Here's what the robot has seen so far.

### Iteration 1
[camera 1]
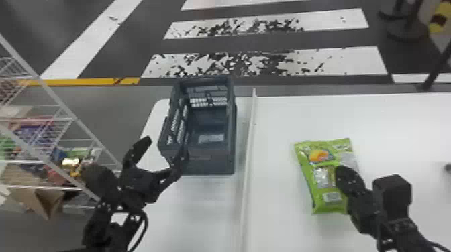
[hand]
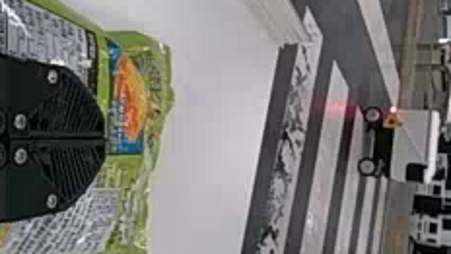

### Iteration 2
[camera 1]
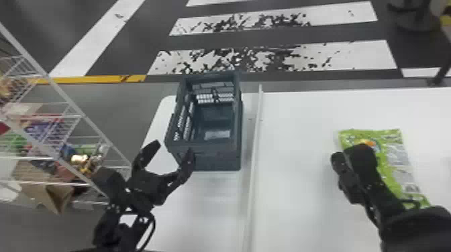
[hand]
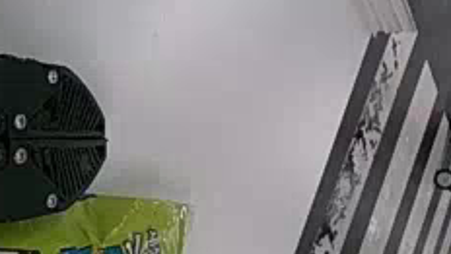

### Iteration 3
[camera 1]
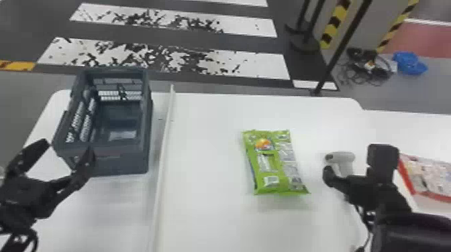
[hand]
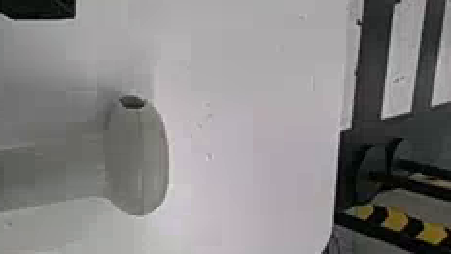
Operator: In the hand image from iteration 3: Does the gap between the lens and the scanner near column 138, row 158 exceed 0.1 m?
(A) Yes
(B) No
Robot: A
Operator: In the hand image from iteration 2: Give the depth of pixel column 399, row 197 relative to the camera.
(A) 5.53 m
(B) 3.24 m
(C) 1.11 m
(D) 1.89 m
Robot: B
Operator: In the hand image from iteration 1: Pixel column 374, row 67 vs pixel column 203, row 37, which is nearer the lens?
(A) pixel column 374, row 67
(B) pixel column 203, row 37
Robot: B
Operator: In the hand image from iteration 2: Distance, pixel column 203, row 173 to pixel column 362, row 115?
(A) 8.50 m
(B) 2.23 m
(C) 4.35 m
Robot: B
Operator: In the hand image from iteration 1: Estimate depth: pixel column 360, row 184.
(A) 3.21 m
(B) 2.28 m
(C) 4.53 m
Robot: C
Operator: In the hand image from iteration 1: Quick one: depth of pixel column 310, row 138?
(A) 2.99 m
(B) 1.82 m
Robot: A
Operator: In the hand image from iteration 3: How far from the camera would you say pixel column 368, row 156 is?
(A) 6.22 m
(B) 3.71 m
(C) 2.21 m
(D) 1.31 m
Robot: C
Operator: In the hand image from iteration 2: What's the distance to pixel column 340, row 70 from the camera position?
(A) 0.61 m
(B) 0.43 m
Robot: B
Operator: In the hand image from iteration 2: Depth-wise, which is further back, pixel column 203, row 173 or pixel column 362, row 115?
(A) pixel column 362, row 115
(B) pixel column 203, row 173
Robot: A
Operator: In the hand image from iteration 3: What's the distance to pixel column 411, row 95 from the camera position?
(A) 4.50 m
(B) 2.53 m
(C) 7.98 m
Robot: B
